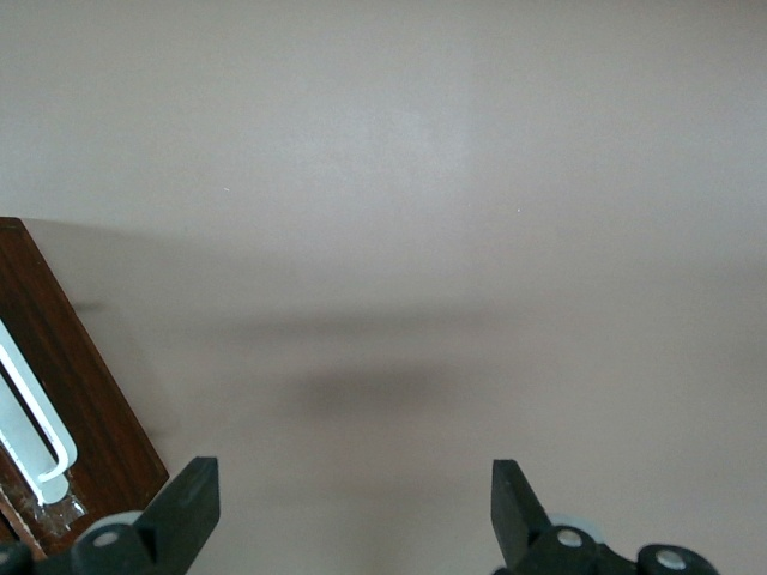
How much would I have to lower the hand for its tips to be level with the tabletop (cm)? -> 39.1
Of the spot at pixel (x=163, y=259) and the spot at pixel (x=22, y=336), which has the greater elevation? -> spot at pixel (x=22, y=336)
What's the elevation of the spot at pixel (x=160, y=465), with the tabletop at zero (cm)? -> 1.9
